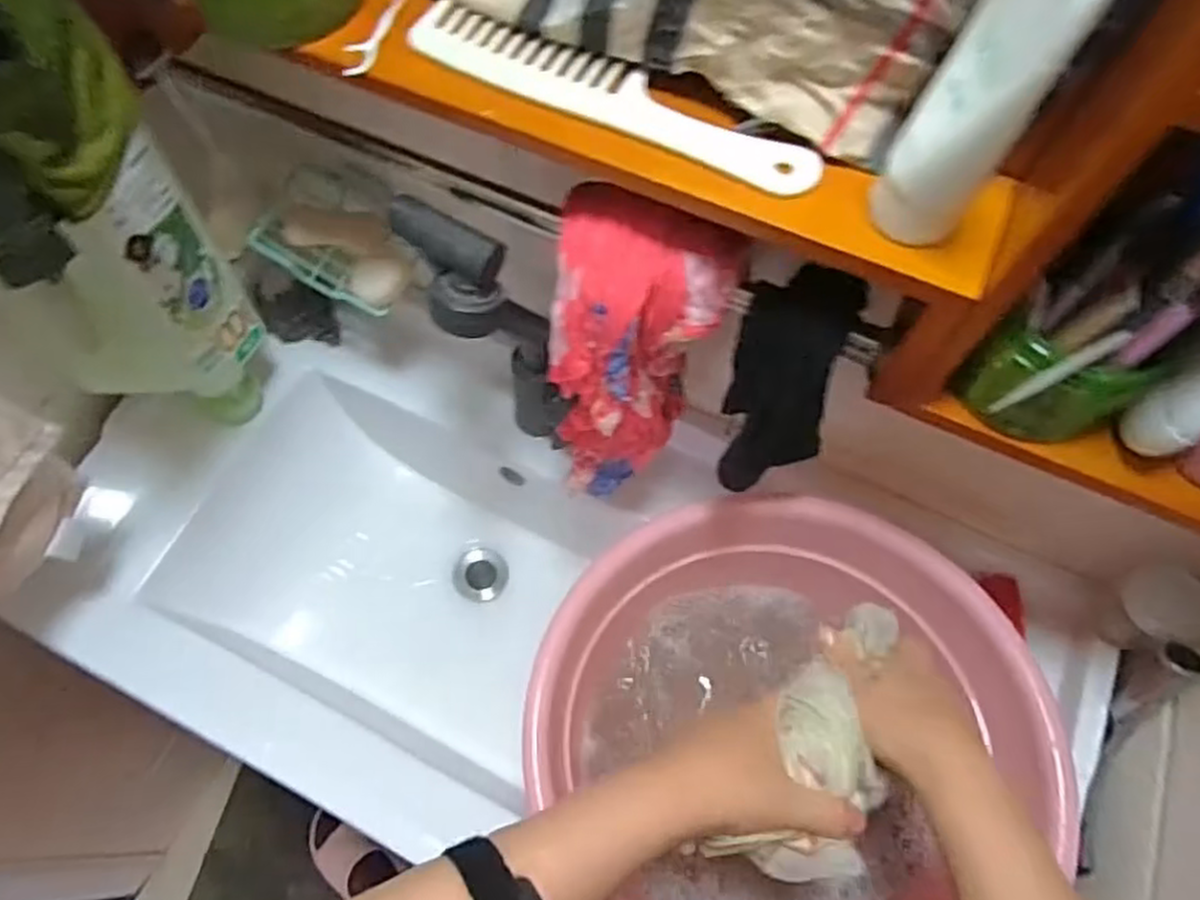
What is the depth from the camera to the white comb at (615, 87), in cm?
40.5
